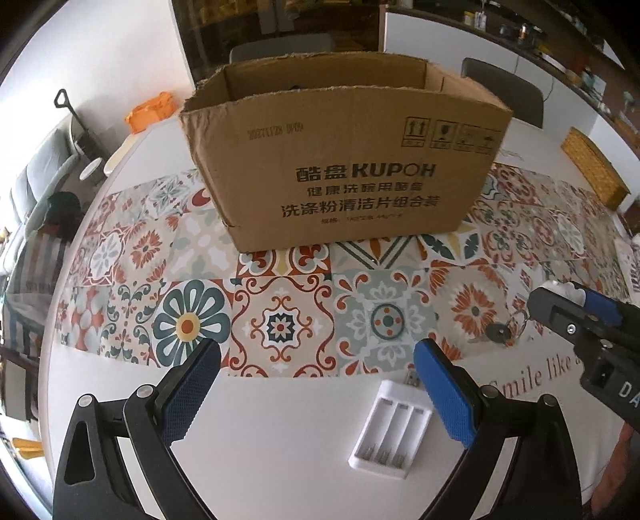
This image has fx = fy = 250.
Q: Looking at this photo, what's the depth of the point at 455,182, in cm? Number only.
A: 16.8
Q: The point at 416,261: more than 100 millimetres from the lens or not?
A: yes
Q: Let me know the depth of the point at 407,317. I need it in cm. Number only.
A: 20.0
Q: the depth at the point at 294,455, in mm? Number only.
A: 151
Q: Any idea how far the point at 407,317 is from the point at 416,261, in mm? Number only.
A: 58
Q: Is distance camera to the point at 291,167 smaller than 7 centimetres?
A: no
